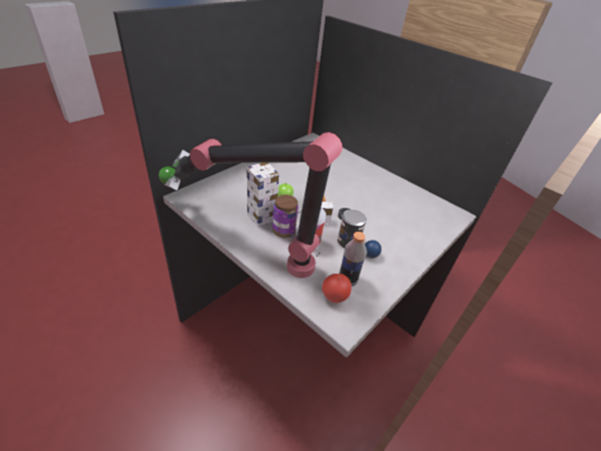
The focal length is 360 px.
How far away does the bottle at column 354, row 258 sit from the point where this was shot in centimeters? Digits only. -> 96.2
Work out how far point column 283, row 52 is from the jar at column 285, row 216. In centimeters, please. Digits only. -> 70.3
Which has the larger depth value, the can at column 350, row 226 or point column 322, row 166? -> can at column 350, row 226
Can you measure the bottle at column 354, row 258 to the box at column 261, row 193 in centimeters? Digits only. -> 35.1
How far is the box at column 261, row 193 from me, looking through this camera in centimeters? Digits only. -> 110.6
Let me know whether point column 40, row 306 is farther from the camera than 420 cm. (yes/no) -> no
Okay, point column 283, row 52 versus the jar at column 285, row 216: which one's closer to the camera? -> jar at column 285, row 216
